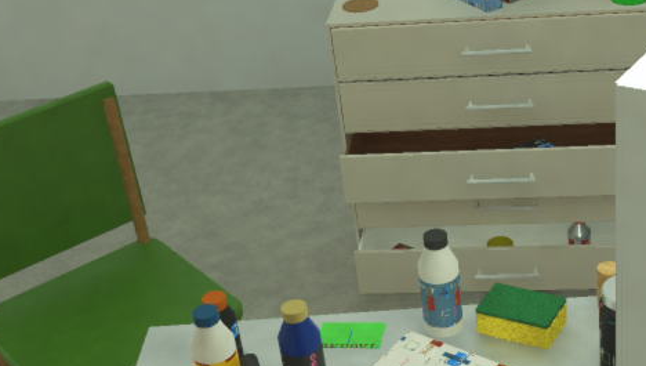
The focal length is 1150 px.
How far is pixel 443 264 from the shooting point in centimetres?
142.1

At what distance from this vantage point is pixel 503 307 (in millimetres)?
1443

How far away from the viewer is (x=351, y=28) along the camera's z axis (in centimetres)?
288.8

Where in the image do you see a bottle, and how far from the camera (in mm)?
[439,286], 1430 mm

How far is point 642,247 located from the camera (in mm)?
1014

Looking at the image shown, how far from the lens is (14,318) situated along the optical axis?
246.8 cm

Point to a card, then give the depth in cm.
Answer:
[352,334], 149.9 cm

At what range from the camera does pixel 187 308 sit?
241.1 cm

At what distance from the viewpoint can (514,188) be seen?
2903mm
